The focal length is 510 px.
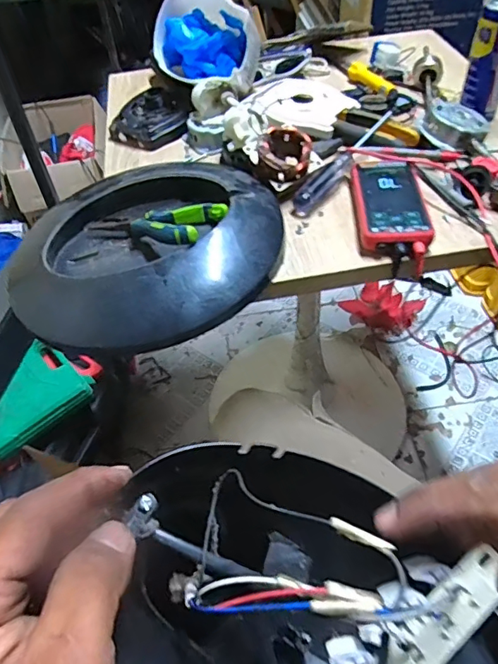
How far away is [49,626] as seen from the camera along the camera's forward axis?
0.17 m

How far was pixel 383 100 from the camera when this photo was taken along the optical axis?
71.3 cm

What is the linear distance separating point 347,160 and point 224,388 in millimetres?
802

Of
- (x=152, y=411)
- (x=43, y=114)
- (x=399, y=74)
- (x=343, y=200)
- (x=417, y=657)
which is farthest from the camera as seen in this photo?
(x=43, y=114)

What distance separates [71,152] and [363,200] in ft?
4.64

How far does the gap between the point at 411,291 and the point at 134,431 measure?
0.90m

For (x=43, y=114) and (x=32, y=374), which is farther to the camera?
(x=43, y=114)

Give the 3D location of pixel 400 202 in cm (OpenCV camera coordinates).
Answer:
(16.9, -14.4, 56.2)

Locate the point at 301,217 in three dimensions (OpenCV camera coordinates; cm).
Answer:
(6.1, -13.5, 59.5)

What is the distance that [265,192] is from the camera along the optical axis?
1.898ft

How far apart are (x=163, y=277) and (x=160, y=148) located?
31.1 cm

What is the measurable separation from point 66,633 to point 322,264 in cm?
43.4

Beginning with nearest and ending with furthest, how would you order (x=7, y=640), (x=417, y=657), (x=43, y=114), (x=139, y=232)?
1. (x=7, y=640)
2. (x=417, y=657)
3. (x=139, y=232)
4. (x=43, y=114)

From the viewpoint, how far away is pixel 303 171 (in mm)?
601

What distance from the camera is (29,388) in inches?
39.50

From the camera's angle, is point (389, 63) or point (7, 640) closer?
point (7, 640)

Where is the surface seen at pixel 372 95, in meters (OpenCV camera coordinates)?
(0.178, -0.340, 0.727)

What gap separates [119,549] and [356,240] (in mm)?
438

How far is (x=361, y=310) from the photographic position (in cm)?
144.2

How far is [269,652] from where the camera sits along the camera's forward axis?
260 millimetres

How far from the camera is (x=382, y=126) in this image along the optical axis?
0.66 metres

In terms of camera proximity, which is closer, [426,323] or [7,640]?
[7,640]

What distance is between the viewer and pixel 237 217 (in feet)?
1.76
